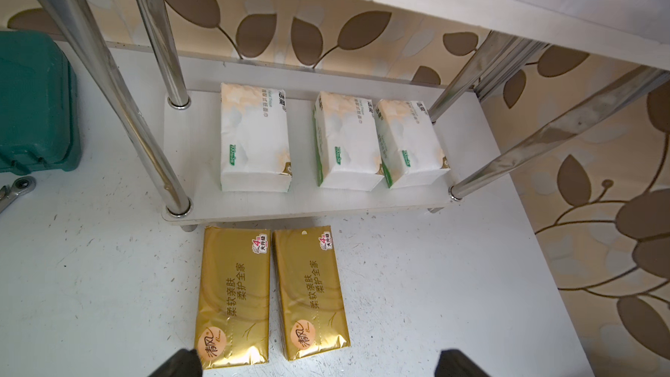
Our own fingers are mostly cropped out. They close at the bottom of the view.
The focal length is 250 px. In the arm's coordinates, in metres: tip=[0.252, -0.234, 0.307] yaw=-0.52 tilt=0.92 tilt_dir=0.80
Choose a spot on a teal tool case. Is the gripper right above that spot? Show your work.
Teal tool case: pixel (36, 137)
Going straight down, the gripper lands at: (259, 343)
Offset right in the picture ≈ -0.287 m
Offset up in the picture ≈ 0.218 m
Picture right, in the arm's axes = (cos(yaw), sin(yaw)) = (cos(-0.52), sin(-0.52)) = (0.868, -0.497)
Picture up, in the arm's axes = (-sin(yaw), cos(yaw)) = (0.497, 0.868)
Move = offset right × picture right + offset up × picture up = -0.287 × (0.868, -0.497) + 0.218 × (0.497, 0.868) = (-0.141, 0.332) m
Target = tip + move = (0.252, -0.234) + (-0.141, 0.332) = (0.111, 0.098) m
Distance to move = √((-0.141)² + 0.332²) = 0.361 m
Lined up (within 0.02 m)? 0.361 ≥ 0.02, so no
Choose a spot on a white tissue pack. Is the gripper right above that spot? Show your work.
White tissue pack: pixel (254, 124)
Going straight down, the gripper lands at: (259, 343)
Offset right in the picture ≈ -0.035 m
Offset up in the picture ≈ 0.245 m
Picture right, in the arm's axes = (cos(yaw), sin(yaw)) = (cos(-0.52), sin(-0.52)) = (0.868, -0.497)
Picture up, in the arm's axes = (-sin(yaw), cos(yaw)) = (0.497, 0.868)
Move = offset right × picture right + offset up × picture up = -0.035 × (0.868, -0.497) + 0.245 × (0.497, 0.868) = (0.091, 0.230) m
Target = tip + move = (0.252, -0.234) + (0.091, 0.230) = (0.343, -0.004) m
Distance to move = √(0.091² + 0.230²) = 0.247 m
Lined up (within 0.02 m)? 0.247 ≥ 0.02, so no
